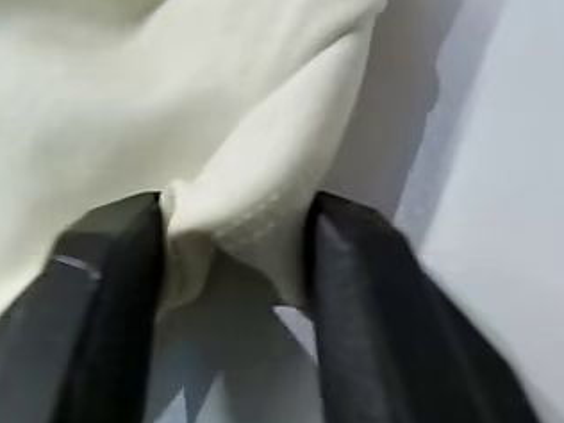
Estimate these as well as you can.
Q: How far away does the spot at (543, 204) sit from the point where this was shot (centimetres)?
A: approximately 9.2 centimetres
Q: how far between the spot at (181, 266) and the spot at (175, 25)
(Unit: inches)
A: approximately 2.1 inches
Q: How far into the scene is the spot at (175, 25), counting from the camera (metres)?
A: approximately 0.112 metres
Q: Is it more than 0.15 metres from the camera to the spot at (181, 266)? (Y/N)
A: N
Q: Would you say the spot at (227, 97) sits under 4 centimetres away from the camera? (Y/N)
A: N
